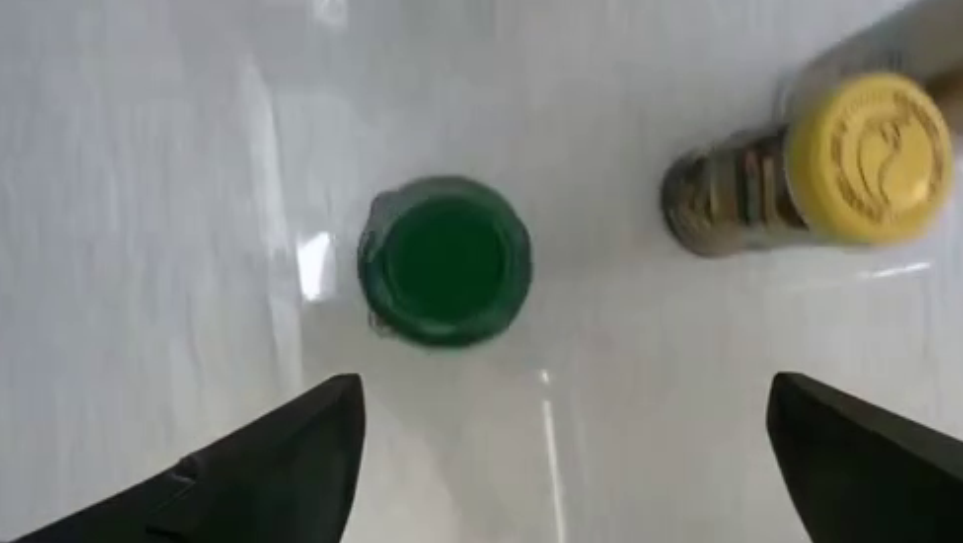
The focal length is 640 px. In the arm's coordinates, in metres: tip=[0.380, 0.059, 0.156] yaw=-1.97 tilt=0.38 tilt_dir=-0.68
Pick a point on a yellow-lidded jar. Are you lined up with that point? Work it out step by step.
Yellow-lidded jar: pixel (859, 155)
Where the gripper would land: (505, 345)
Gap right in the picture ≈ 0.090 m
Gap up in the picture ≈ 0.061 m
Picture right, in the arm's axes = (cos(yaw), sin(yaw)) = (cos(-1.97), sin(-1.97)) = (-0.389, -0.921)
Picture up, in the arm's axes = (-sin(yaw), cos(yaw)) = (0.921, -0.389)
Move = gap right × picture right + gap up × picture up = 0.090 × (-0.389, -0.921) + 0.061 × (0.921, -0.389) = (0.021, -0.107) m
Goal = tip + move = (0.380, 0.059) + (0.021, -0.107) = (0.401, -0.048) m
Distance to move = √(0.021² + (-0.107)²) = 0.109 m
Lined up (within 0.02 m)? 0.109 ≥ 0.02, so no
